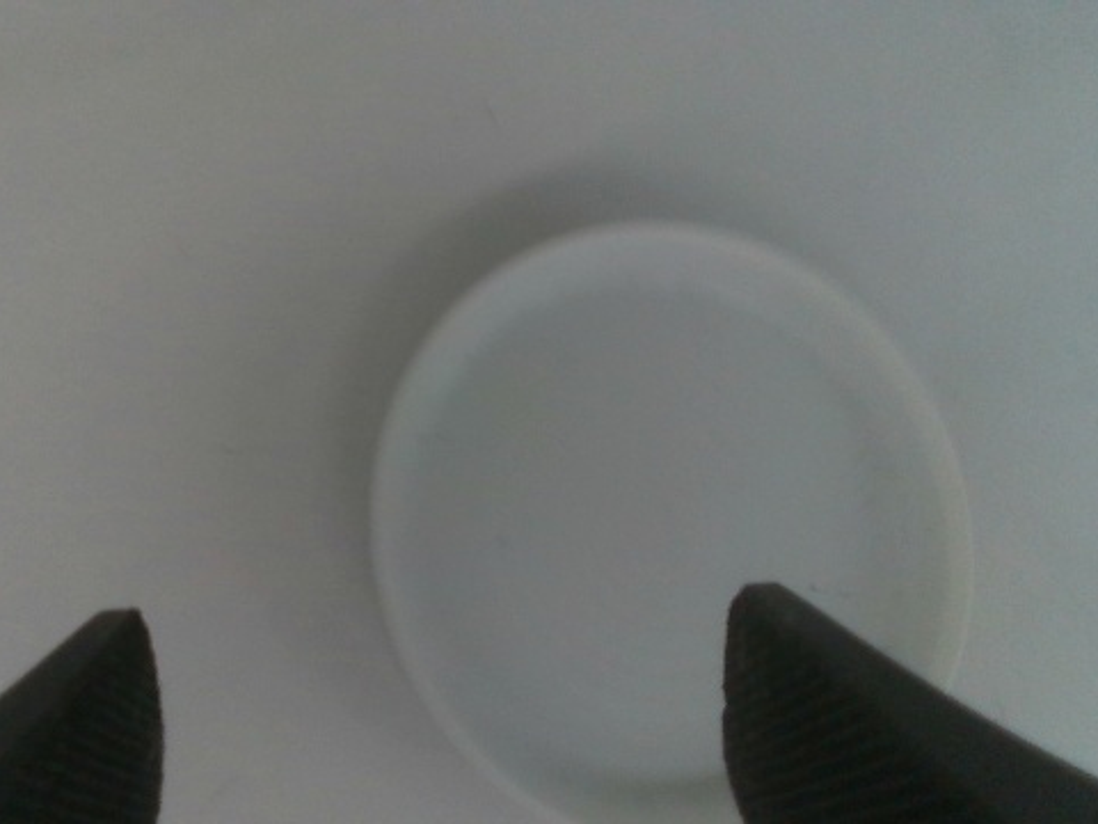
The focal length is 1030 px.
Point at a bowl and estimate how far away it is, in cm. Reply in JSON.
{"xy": [671, 516], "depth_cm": 33.9}
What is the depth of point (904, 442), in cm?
35.9
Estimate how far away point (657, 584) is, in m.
0.33
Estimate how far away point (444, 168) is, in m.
0.36
